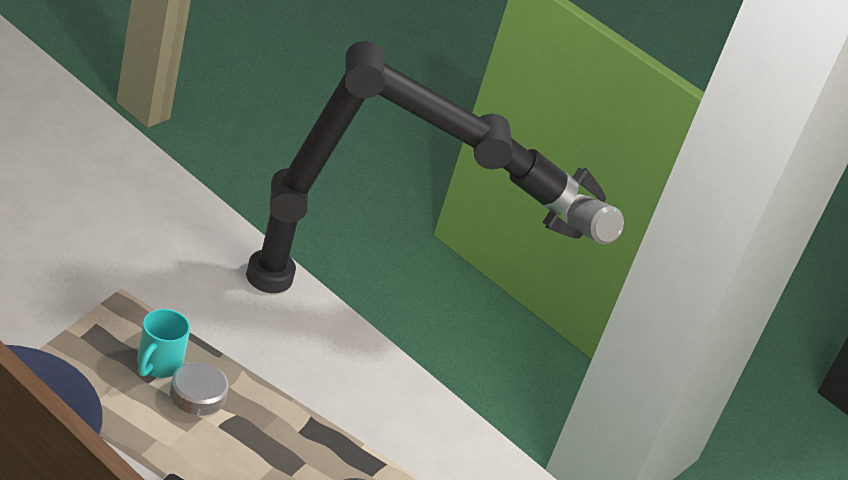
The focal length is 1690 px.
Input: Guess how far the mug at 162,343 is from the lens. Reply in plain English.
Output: Looking through the camera, the mug at 162,343 is about 2.51 meters away.
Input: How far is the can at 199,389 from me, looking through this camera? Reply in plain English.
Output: Relative to the camera, the can at 199,389 sits at a depth of 2.51 meters.
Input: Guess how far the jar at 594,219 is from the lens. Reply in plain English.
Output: The picture puts the jar at 594,219 at a depth of 2.67 meters.
